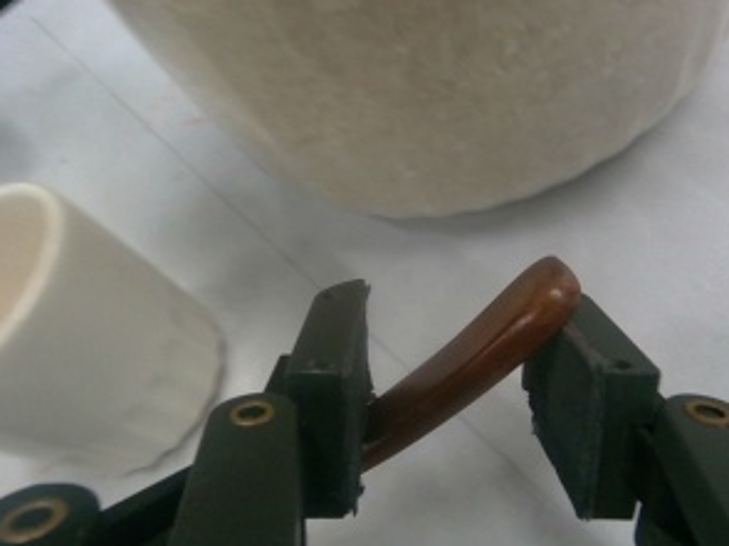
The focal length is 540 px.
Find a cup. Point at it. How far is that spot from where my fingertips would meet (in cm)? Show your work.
Where the fingertips would meet: pixel (441, 327), depth ≈ 11.2 cm
Cup: pixel (48, 352), depth ≈ 11.7 cm
Forward = object depth − fingertip depth = 11.7 − 11.2 = 0.5 cm
Right of the fingertips ≈ -8.6 cm
Down from the fingertips ≈ 0.6 cm
Distance = √(forward² + right² + down²) = √(0.5² + (-8.6)² + 0.6²) = 8.6 cm
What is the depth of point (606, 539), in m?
0.12
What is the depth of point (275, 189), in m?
0.21
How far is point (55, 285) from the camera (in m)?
0.12
